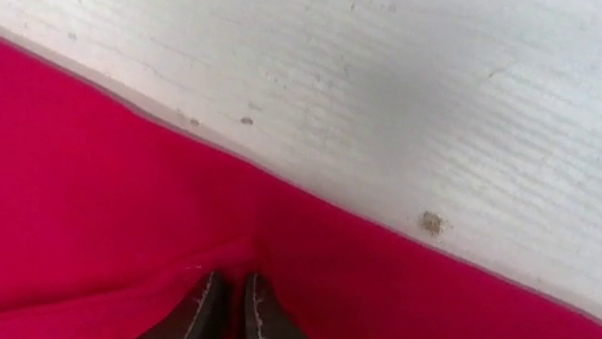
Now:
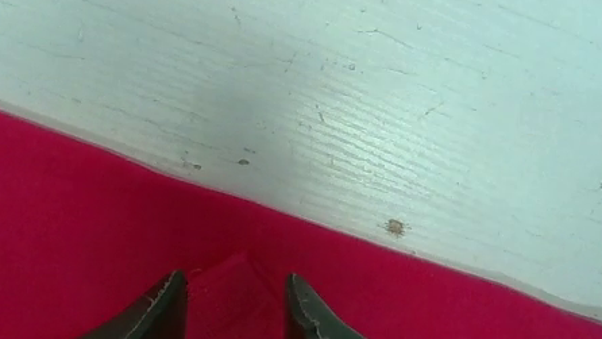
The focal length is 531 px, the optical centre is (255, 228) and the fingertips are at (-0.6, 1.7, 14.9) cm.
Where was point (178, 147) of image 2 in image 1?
[173, 96]
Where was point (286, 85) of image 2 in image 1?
[305, 28]
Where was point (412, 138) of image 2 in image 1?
[466, 107]
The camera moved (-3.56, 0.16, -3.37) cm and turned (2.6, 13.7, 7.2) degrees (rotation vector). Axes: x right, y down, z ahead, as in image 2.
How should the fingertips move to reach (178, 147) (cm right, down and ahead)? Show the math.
Same point in image 1: (173, 96)
Lens distortion: small
Corrected for the turn = (173, 96) rotated by (-2.6, -13.7, -7.2) degrees = (21, 133)
Disparity in x = 21 − 178 = -157 px
Pixels from centre = 21 − 255 = -234 px
Depth = (focal length × move right − pixels from centre × move ahead) / disparity = (531 × (-3.56) − (-234) × (-3.37)) / (-157) = (-1890.36 − 788.58) / (-157) = -2678.94 / (-157) = 17.1 cm
Right of the camera = (x − centre x) × depth / focal length = (178 − 255) × 17.1 / 531 = -2.5 cm
Down from the camera = (y − centre y) × depth / focal length = (147 − 228) × 17.1 / 531 = -2.6 cm
From the fingertips = (right, down, depth) − fingertips = (-2.5, -2.6, 17.1) − (-0.6, 1.7, 14.9) = (-1.9, -4.3, 2.2) cm
If I closed now, would that point be between the fingertips? no
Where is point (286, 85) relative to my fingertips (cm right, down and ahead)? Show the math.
Same point in image 1: (305, 28)
Lens distortion: small
Corrected for the turn = (305, 28) rotated by (-2.6, -13.7, -7.2) degrees = (154, 56)
Disparity in x = 154 − 286 = -132 px
Pixels from centre = 154 − 255 = -101 px
Depth = (focal length × move right − pixels from centre × move ahead) / disparity = (531 × (-3.56) − (-101) × (-3.37)) / (-132) = (-1890.36 − 340.37) / (-132) = -2230.73 / (-132) = 16.9 cm
Right of the camera = (x − centre x) × depth / focal length = (286 − 255) × 16.9 / 531 = 1.0 cm
Down from the camera = (y − centre y) × depth / focal length = (85 − 228) × 16.9 / 531 = -4.6 cm
From the fingertips = (right, down, depth) − fingertips = (1.0, -4.6, 16.9) − (-0.6, 1.7, 14.9) = (1.6, -6.3, 2.0) cm
If I closed now, would that point be between the fingertips? no
